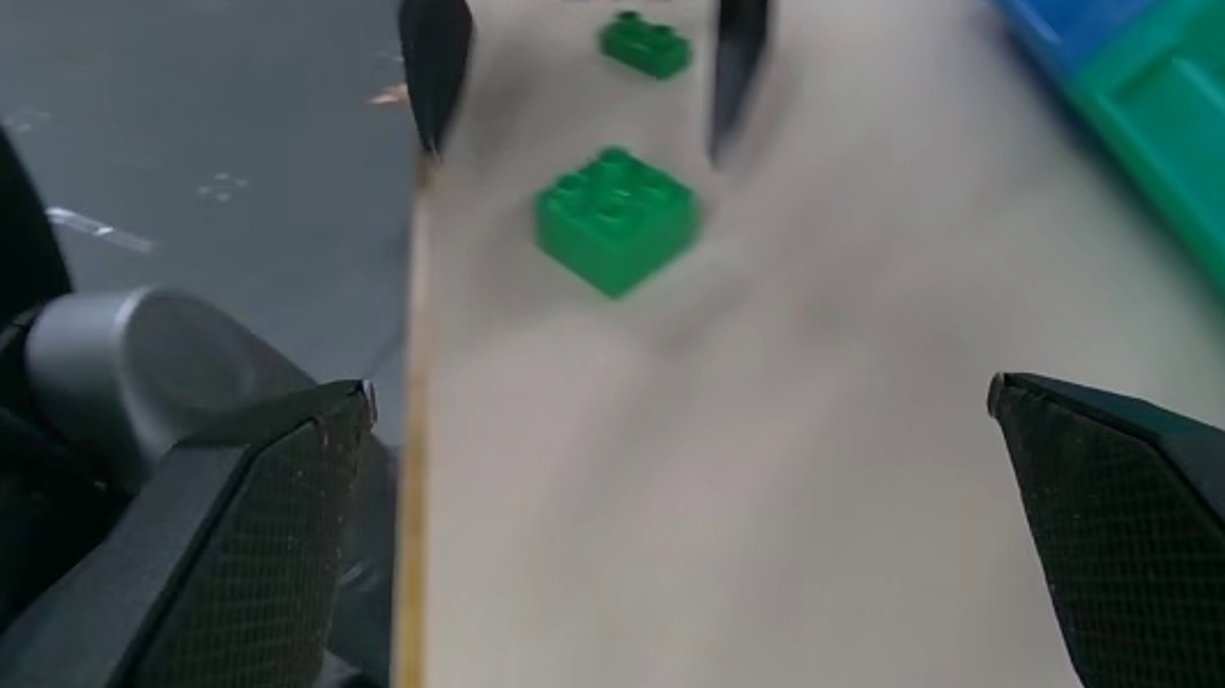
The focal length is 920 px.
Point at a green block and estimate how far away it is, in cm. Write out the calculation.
Pixel: (613, 219)
Edges: (558, 261), (670, 177)
Span in the image = √((670 − 558)² + (261 − 177)²) = 140 px
Real span ≈ 3.7 cm
Depth = focal length × real span ÷ span in the image = 920 × 3.7 ÷ 140 = 24.3 cm
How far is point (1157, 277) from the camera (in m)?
0.244
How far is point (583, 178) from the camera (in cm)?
23.9
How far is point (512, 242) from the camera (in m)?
0.266
